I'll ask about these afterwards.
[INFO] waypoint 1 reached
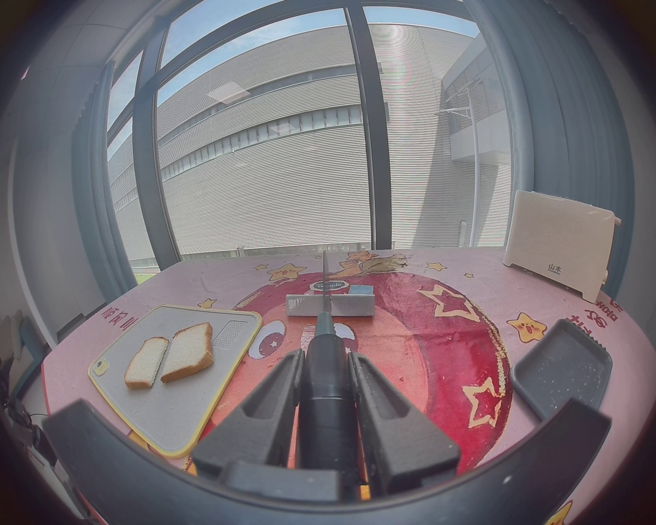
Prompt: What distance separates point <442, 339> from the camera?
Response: about 16.3 cm

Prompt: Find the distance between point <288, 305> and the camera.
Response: about 23.0 cm

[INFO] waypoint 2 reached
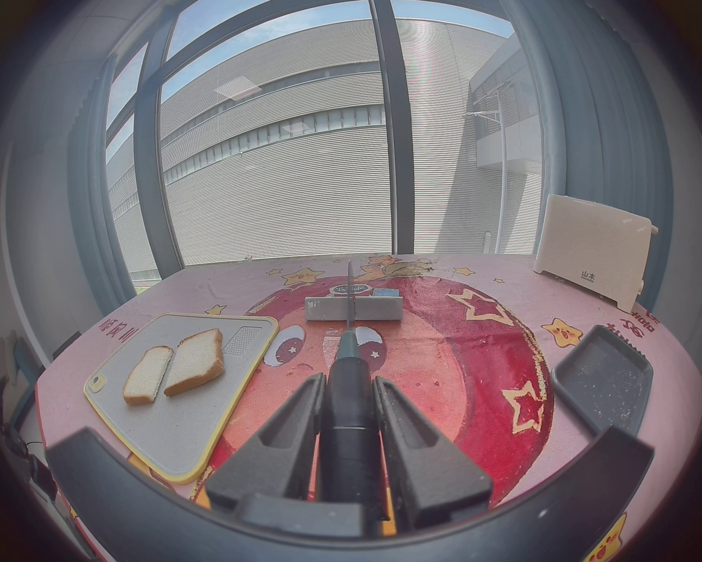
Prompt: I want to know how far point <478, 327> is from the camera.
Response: about 18.6 cm

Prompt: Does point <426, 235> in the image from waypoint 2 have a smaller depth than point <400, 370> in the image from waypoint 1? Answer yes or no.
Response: no

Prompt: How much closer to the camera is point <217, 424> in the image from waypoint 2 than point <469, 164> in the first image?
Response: 47.2 cm

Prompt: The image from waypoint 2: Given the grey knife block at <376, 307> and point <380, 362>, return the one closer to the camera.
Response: point <380, 362>

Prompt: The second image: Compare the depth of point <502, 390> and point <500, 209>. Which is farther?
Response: point <500, 209>

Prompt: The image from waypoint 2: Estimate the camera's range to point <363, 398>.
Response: about 6.9 cm

